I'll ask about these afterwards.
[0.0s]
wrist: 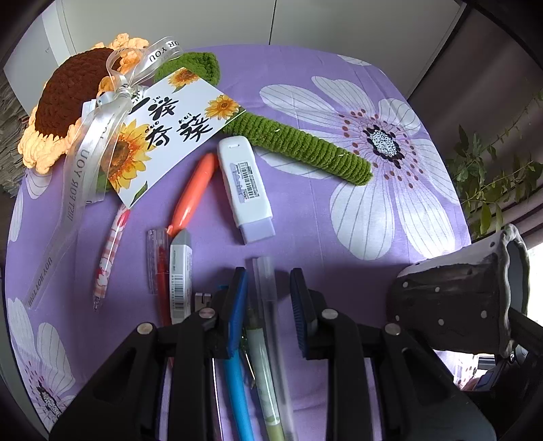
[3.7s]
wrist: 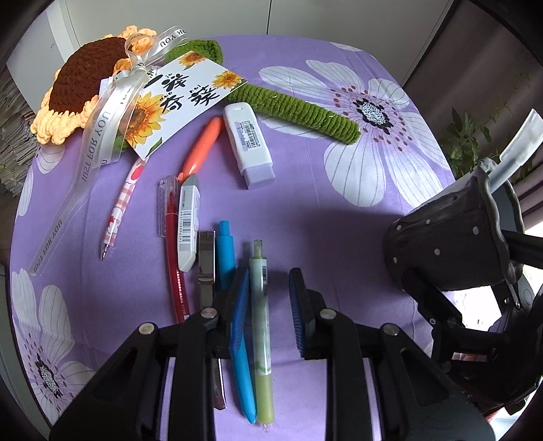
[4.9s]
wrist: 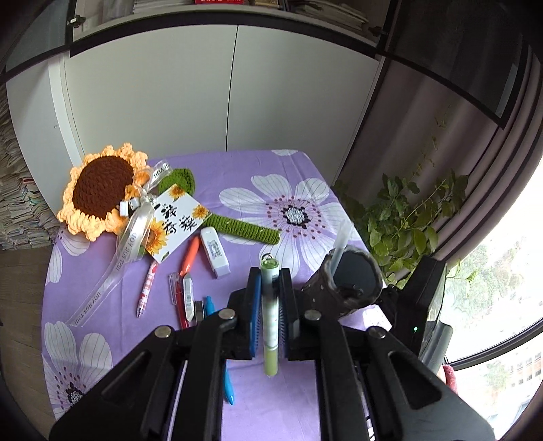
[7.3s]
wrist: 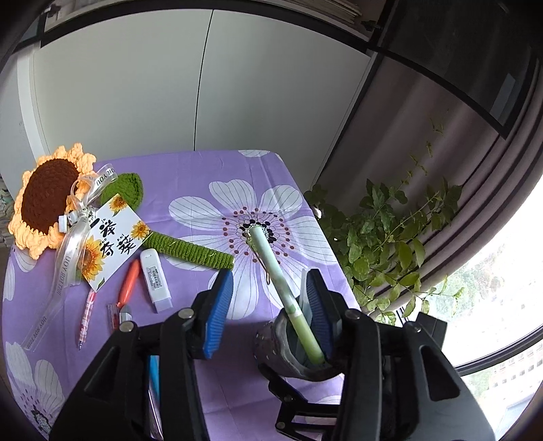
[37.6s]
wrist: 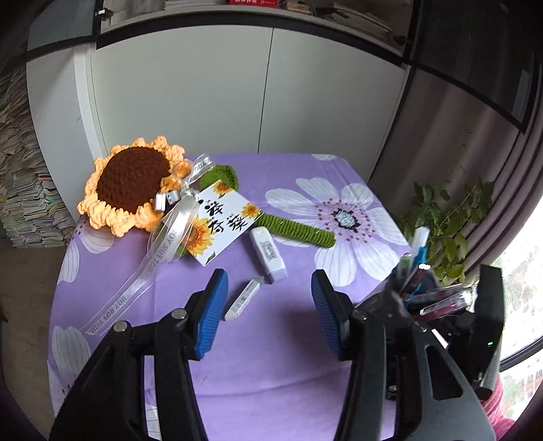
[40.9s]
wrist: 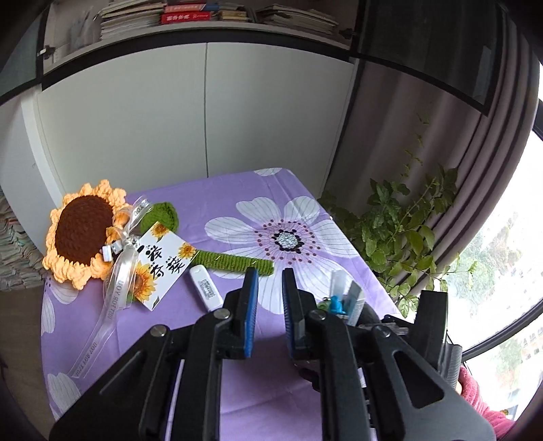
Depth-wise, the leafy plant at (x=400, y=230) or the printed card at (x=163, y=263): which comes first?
the printed card

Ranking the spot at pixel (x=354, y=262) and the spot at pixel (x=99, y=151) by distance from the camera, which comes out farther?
the spot at pixel (x=99, y=151)

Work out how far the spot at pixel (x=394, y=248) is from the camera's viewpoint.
21.8 inches

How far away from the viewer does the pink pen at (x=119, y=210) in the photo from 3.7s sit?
4.8 inches

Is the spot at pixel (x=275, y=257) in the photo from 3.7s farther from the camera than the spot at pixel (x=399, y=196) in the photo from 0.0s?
no

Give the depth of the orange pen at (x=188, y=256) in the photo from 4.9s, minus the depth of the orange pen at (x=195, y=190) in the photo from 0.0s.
5.4 inches

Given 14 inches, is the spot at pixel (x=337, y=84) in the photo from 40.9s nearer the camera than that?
no

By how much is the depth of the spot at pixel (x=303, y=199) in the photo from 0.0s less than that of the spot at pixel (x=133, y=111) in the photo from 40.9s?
9.8 inches

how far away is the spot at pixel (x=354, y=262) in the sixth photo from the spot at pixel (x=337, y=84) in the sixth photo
24.5 inches

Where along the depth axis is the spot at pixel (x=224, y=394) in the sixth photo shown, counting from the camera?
6.7 inches

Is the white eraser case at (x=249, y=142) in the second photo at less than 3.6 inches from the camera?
no

